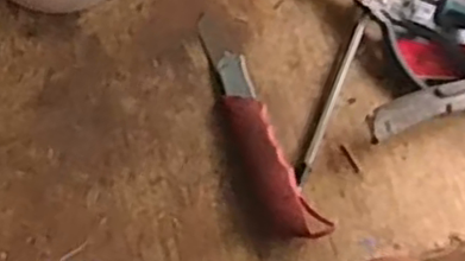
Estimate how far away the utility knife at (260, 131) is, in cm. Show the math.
Edges: (200, 18), (318, 238)
Physical size parallel to the image plane ≈ 18.2 cm
Size in pixels = √((318 - 200)² + (238 - 18)²) = 250 px
Focal length ≈ 750 px
Depth = focal length · physical size / size in pixels = 750 · 18.2 / 250 = 54.6 cm
